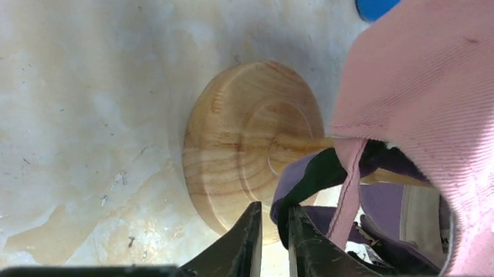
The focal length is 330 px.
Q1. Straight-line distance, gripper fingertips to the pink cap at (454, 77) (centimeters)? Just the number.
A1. 8.8

